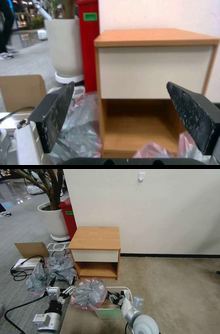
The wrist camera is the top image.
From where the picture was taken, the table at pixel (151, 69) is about 37.9 cm away.
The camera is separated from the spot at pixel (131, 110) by 70.3 cm.
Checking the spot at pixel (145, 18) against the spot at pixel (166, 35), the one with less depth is the spot at pixel (166, 35).
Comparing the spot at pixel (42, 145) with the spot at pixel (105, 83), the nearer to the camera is the spot at pixel (42, 145).
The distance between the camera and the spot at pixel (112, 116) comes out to 66.7 cm.
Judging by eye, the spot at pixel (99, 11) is 64.9 cm from the camera.
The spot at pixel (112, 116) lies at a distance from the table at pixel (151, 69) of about 36.6 cm.
